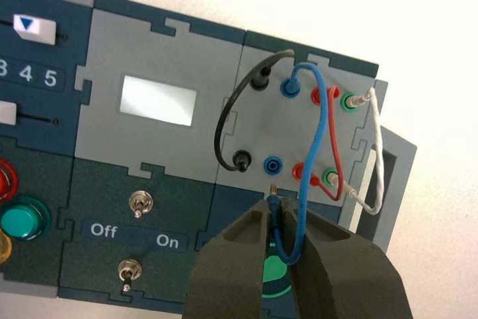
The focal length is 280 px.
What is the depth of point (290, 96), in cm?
20.0
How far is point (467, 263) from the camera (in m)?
0.34
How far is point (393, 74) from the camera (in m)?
0.29
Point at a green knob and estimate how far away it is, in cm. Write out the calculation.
Location: (26, 217)
Opposite edges: (10, 205), (41, 233)
Apparent span = √((41 - 10)² + (233 - 205)²) = 42 px
Physical span ≈ 2.7 cm
Depth = focal length · physical span / apparent span = 280 · 2.7 / 42 = 18.0 cm
